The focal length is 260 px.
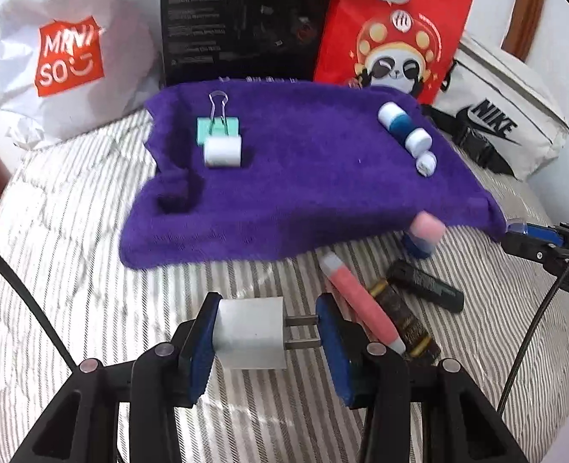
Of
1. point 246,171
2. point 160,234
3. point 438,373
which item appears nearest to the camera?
point 438,373

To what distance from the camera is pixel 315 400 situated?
137 millimetres

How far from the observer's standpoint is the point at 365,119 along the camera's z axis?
1.056 feet

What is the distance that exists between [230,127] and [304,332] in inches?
7.85

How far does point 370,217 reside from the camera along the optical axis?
0.19m

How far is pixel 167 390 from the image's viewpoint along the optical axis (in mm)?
60

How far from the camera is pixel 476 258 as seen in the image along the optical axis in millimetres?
222

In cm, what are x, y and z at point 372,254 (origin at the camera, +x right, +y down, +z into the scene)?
(7.1, 1.9, 20.4)

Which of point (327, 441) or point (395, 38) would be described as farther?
point (395, 38)

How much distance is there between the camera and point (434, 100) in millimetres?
376

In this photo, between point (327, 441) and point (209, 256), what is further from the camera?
point (209, 256)

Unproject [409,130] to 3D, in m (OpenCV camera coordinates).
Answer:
(0.156, -0.124, 0.280)

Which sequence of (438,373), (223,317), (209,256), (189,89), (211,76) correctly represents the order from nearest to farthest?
(438,373) → (223,317) → (209,256) → (189,89) → (211,76)

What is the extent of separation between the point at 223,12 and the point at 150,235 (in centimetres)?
27.4

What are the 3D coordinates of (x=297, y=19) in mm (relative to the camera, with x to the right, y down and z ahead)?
(21, -267, 250)

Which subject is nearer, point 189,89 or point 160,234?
point 160,234

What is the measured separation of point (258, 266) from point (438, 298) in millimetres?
146

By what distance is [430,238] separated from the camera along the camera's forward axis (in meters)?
0.19

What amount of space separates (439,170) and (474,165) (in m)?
0.13

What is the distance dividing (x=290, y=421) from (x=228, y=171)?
20.4cm

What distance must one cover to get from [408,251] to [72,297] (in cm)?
27.0

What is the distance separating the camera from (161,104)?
23.4cm

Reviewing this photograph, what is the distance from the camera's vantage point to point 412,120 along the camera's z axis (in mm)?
286
